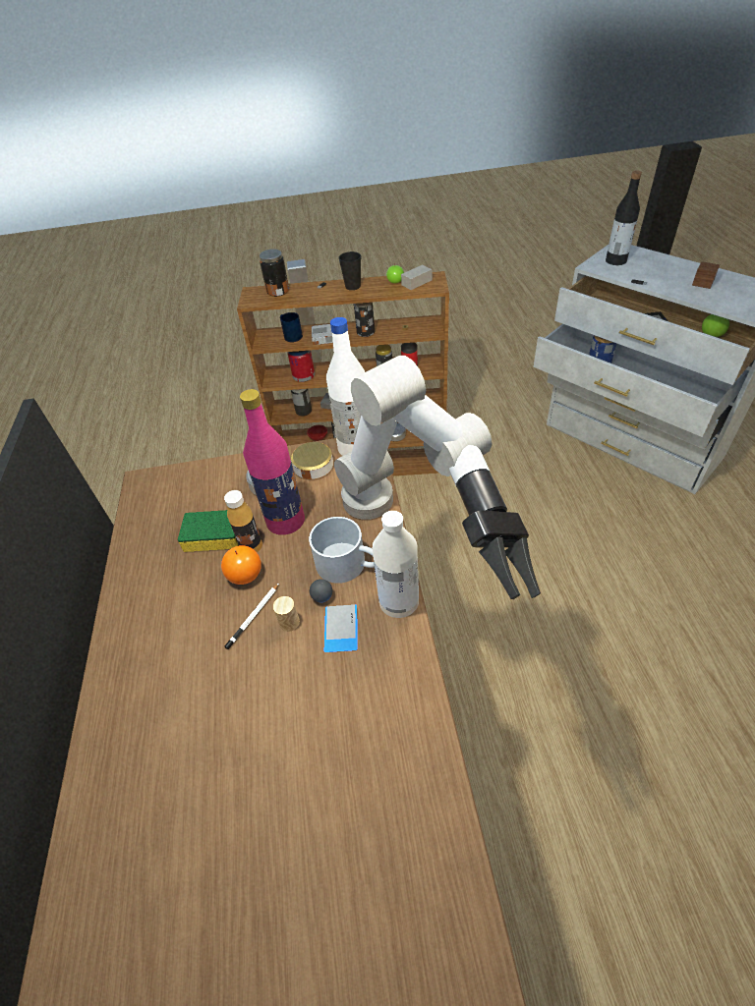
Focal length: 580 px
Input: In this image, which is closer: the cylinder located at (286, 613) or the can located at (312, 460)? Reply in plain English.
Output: Going with the cylinder.
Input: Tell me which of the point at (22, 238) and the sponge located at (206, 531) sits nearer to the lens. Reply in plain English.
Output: Closer: the sponge located at (206, 531)
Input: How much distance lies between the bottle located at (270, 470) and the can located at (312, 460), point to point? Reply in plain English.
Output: Around 217 millimeters.
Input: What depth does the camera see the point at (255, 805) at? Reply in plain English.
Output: Approximately 788 millimeters.
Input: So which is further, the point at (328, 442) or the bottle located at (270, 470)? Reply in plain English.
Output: The point at (328, 442) is further away.
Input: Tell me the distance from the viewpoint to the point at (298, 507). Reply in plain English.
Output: It's roughly 1086 millimeters from the lens.
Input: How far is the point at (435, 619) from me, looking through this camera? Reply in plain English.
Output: Approximately 2038 millimeters.
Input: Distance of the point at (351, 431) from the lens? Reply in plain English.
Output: The depth is 1183 millimeters.
